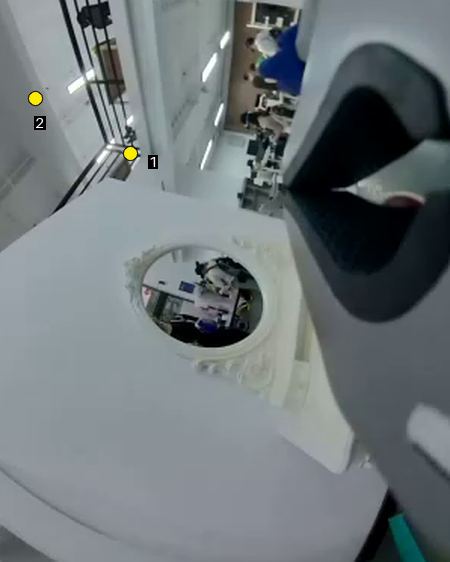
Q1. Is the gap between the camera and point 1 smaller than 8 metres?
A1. Yes.

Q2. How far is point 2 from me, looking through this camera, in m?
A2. 2.21 metres.

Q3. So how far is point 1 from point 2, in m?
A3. 2.20 metres.

